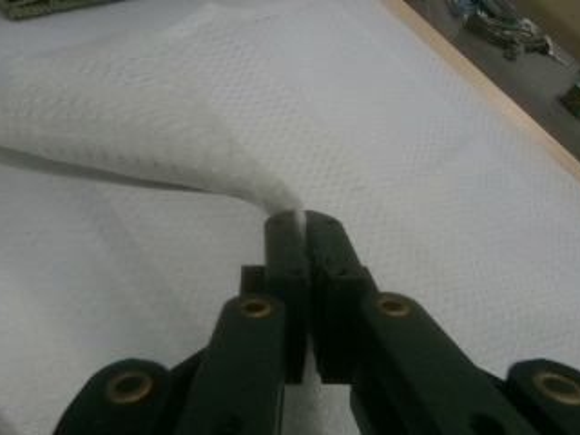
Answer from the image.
Give me the depth of point (559, 64). [centimetres] Close to 202.4 cm.
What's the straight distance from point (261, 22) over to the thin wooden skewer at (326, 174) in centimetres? I can't find the thin wooden skewer in this picture.
Let me know the depth of the towel at (439, 182). [centimetres] Its depth is about 30.1 cm.
